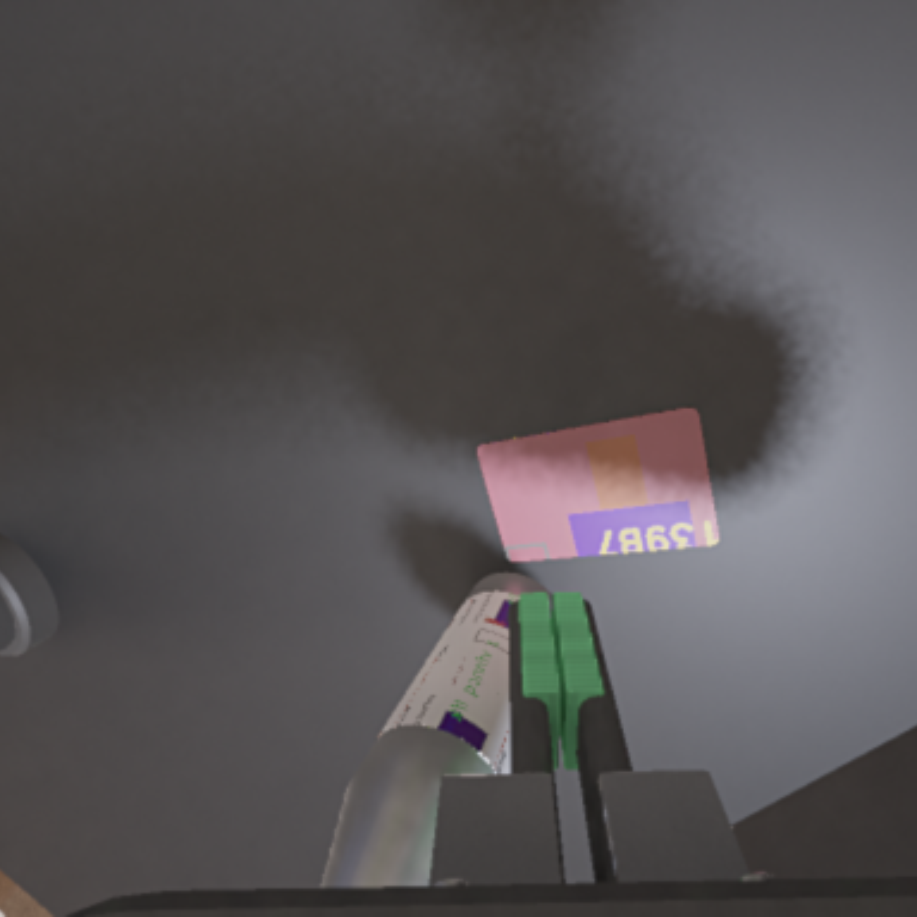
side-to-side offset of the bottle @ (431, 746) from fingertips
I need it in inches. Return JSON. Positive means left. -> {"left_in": 1.3}
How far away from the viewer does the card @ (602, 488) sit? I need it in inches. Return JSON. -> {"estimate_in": 7.8}
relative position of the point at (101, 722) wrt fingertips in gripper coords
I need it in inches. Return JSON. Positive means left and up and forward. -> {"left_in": 12.2, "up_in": -9.3, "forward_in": 6.9}
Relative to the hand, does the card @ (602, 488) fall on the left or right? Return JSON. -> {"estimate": "right"}
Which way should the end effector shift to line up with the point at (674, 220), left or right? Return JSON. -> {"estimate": "right"}
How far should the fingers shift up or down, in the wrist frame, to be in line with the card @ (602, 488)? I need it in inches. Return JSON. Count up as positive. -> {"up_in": 0.1}
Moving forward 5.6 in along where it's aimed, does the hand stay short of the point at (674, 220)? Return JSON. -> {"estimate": false}
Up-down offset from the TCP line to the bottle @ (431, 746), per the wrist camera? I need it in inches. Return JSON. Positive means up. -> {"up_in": -1.6}
